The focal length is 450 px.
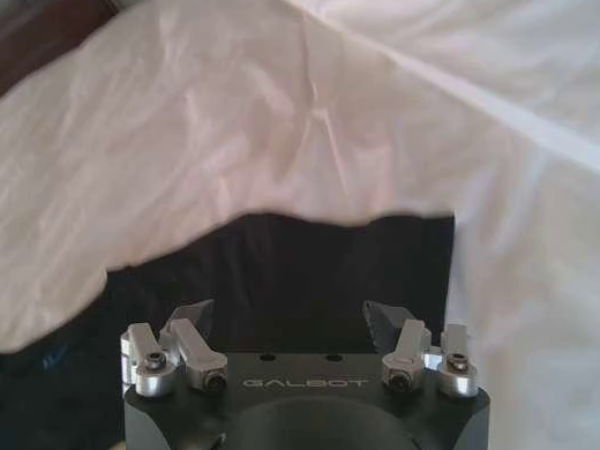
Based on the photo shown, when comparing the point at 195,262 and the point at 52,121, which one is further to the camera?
the point at 52,121

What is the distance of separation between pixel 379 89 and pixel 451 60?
0.097m

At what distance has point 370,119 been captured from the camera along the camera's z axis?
47.8cm

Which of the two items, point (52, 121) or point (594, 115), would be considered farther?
point (52, 121)

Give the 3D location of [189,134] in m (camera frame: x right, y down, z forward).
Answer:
(-0.165, -0.135, 0.662)

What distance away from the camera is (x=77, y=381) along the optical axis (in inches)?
17.33

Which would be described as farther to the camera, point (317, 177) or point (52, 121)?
point (52, 121)

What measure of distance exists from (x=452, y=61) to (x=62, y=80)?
1130 millimetres

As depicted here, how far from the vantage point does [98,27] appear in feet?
8.554

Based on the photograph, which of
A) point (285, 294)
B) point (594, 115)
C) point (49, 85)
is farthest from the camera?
point (49, 85)

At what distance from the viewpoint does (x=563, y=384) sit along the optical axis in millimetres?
266

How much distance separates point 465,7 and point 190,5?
79.1 centimetres

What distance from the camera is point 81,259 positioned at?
1.861 feet

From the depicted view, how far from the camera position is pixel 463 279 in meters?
0.331

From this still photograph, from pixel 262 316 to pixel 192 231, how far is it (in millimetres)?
170

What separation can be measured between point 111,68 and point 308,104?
2.262 ft

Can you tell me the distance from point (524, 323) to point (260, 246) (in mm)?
230

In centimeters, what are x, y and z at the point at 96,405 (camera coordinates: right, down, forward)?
(-19.1, 16.9, 41.4)

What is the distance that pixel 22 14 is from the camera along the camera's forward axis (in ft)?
8.078

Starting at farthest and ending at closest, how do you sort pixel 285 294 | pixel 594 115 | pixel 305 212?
pixel 305 212 > pixel 285 294 > pixel 594 115

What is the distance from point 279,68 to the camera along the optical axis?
0.666 meters

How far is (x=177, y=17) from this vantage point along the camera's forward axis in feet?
3.392

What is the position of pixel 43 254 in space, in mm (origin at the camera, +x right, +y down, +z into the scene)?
(-362, 42, 613)
